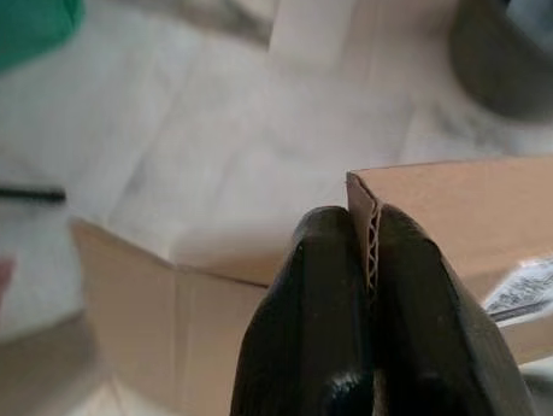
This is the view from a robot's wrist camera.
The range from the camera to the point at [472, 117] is 65 centimetres.
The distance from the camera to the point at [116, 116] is 80 centimetres.
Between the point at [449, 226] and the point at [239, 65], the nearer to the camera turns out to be the point at [449, 226].
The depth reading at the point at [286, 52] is 71 centimetres.
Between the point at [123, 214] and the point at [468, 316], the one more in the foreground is the point at [468, 316].
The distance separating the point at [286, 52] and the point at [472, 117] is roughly 28 centimetres.
